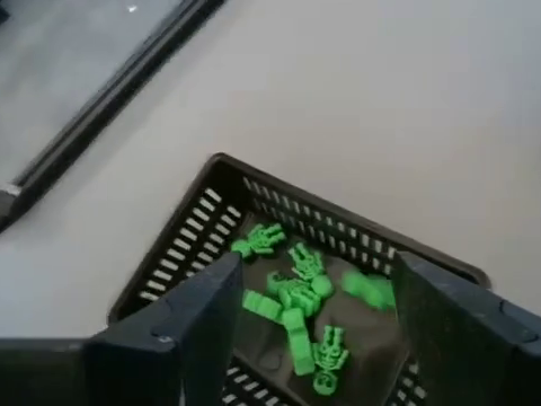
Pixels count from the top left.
Is pixel column 238, row 347 nearer the camera than pixel column 61, row 298 is?
1. Yes
2. No
1
Is pixel column 367, row 115 nearer the camera than pixel column 275, row 280 is?
1. No
2. Yes
1
Is pixel column 378, row 258 nearer the camera than pixel column 436, row 149 is?
1. No
2. Yes
2
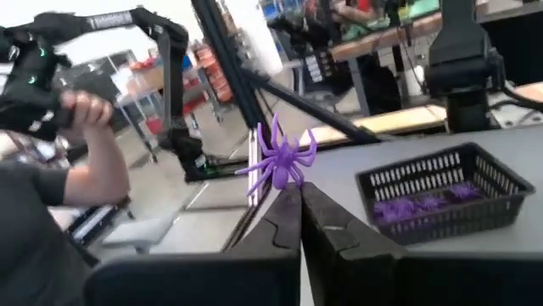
Is pixel column 540, row 192 nearer the camera than pixel column 250, row 79 is?
1. Yes
2. No
1
Is pixel column 339, row 148 nearer the camera than pixel column 187, row 279 is?
1. Yes
2. No
2
Is pixel column 129, row 101 nearer the camera than pixel column 181, row 33 is?
1. No
2. Yes
1
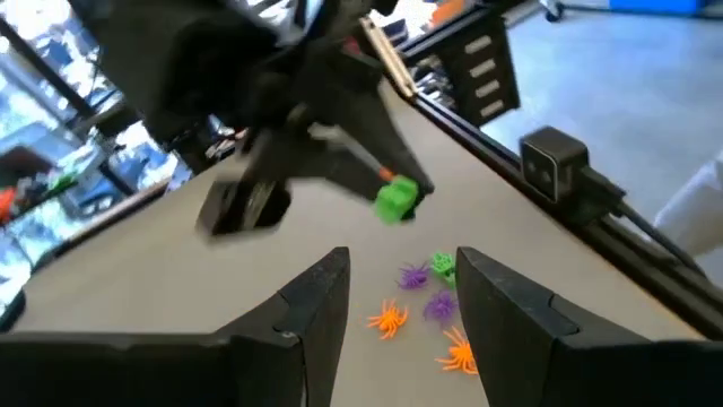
Is pixel column 200, row 180 nearer the camera than pixel column 555, row 22 is?
1. Yes
2. No
1
Is pixel column 584, row 189 nearer the camera than pixel column 128, row 34 is?
1. Yes
2. No
2
Is pixel column 377, row 327 nearer the camera than pixel column 677, row 182 is?
1. Yes
2. No
1
